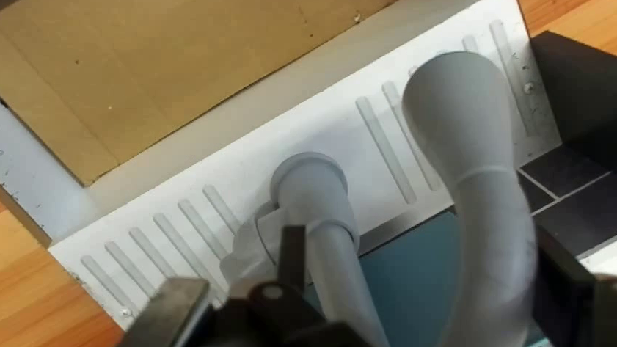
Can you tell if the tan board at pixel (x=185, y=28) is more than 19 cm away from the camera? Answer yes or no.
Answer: Yes
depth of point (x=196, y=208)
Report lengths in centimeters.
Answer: It's about 34.7 cm away.
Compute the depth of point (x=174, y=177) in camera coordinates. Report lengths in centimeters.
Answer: The depth is 33.8 cm.
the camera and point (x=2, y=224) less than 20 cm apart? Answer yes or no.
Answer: No
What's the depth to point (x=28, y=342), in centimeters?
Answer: I'd say 36.5 cm.
